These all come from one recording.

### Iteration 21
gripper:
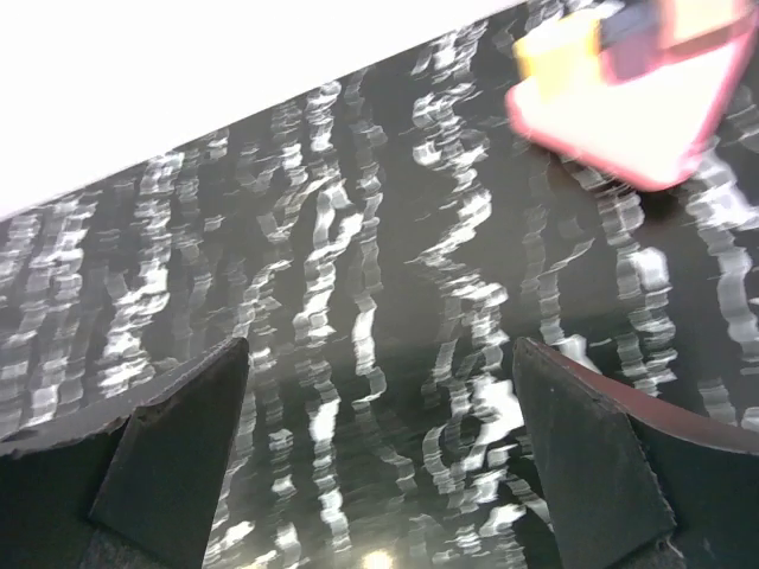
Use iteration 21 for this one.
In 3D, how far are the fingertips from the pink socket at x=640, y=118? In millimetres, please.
The pink socket at x=640, y=118 sits 243 millimeters from the gripper's fingertips.

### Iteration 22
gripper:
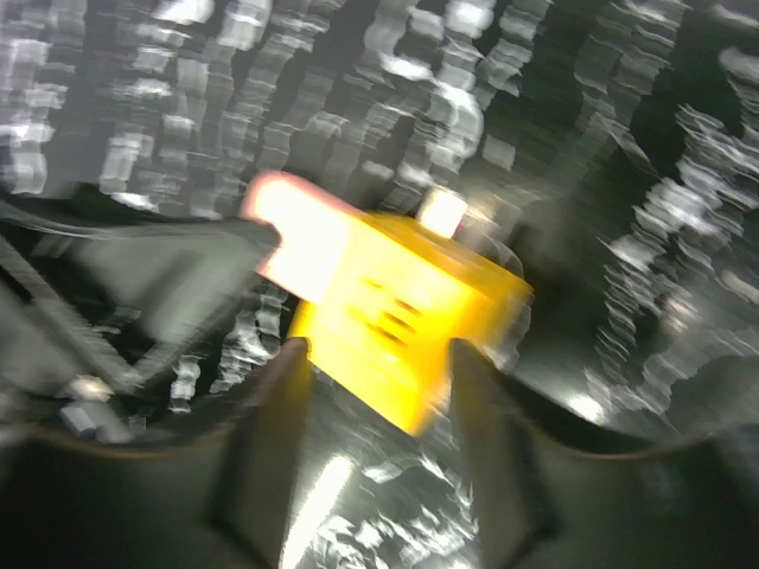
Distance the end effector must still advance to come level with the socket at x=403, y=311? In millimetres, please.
The fingertips would come level with the socket at x=403, y=311 after a forward move of 12 millimeters.

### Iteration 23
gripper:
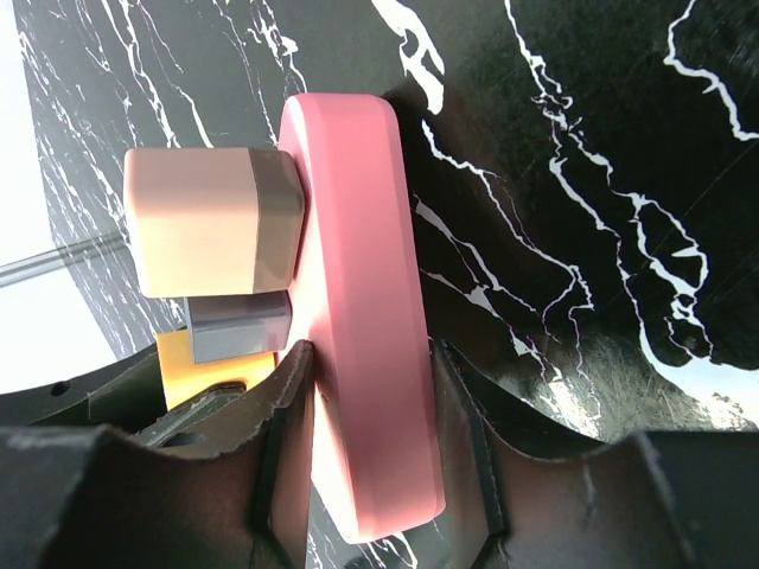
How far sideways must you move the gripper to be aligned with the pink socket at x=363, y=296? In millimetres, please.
The side-to-side move that centers the gripper on the pink socket at x=363, y=296 is 4 millimeters left.

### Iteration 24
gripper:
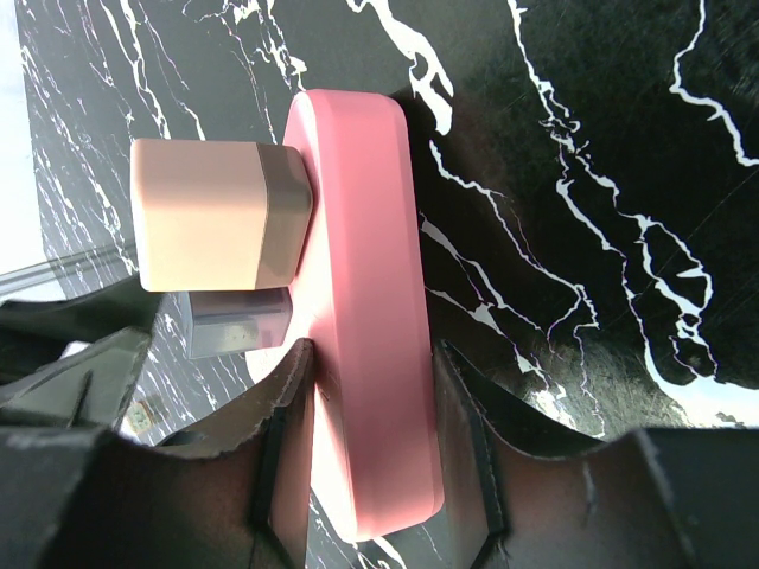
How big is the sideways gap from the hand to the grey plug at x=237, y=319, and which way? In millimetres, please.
The TCP must translate sideways to align with the grey plug at x=237, y=319, by 47 millimeters left.

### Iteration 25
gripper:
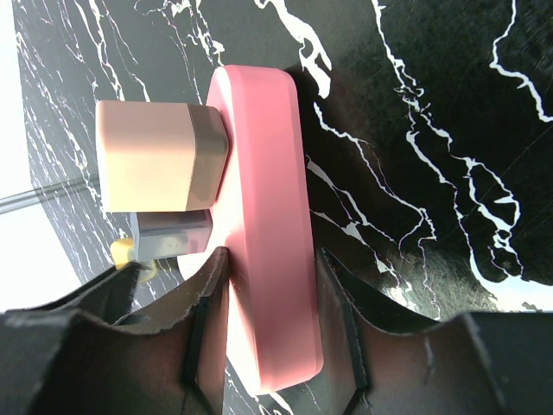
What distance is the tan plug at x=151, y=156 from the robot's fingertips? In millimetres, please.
The tan plug at x=151, y=156 sits 66 millimeters from the gripper's fingertips.
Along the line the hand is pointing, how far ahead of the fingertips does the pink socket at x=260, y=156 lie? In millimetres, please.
The gripper's remaining advance to be level with the pink socket at x=260, y=156 is 16 millimeters.
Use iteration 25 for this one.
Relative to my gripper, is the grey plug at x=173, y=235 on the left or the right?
The grey plug at x=173, y=235 lies to the gripper's left.
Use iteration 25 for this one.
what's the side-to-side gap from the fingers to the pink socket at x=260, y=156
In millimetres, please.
The lateral move that lines the hand up with the pink socket at x=260, y=156 is 5 millimeters left.
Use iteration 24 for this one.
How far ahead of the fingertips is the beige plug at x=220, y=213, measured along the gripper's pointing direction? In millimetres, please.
Along the gripper's pointing direction, the beige plug at x=220, y=213 lies ahead of the fingertips by 10 millimeters.
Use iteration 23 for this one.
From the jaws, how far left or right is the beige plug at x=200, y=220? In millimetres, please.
The left/right gap between the gripper fingers and the beige plug at x=200, y=220 measures 45 millimeters left.
